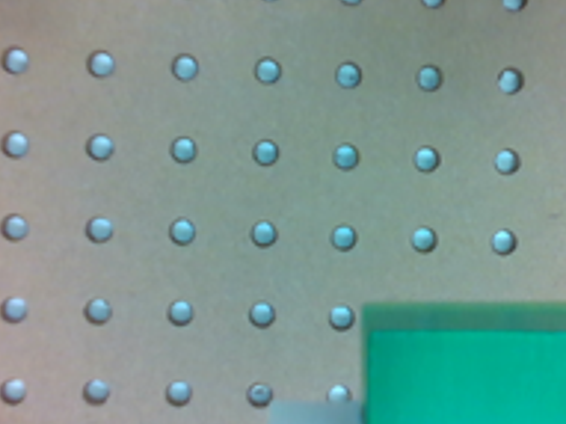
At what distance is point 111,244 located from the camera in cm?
28.7

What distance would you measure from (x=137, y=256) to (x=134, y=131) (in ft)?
0.127

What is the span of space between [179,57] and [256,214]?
0.054 meters

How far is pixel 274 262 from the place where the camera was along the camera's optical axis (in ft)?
0.940

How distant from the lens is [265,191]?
0.285 meters

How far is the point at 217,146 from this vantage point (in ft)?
0.931

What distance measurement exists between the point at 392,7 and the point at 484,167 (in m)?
0.058

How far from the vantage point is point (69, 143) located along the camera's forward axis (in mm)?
285

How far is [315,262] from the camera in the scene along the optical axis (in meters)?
0.286

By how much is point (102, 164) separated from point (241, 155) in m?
0.043

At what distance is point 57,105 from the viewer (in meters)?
0.284

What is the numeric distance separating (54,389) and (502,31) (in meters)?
0.179

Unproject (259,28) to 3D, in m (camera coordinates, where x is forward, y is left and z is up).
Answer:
(0.281, 0.007, 0.057)

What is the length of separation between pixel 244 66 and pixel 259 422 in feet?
0.367

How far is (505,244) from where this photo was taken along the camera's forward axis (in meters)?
0.284

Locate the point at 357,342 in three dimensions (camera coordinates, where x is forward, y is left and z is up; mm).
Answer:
(288, -24, -41)

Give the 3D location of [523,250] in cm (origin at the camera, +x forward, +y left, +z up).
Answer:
(28.4, -7.6, -1.2)

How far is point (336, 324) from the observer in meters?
0.288
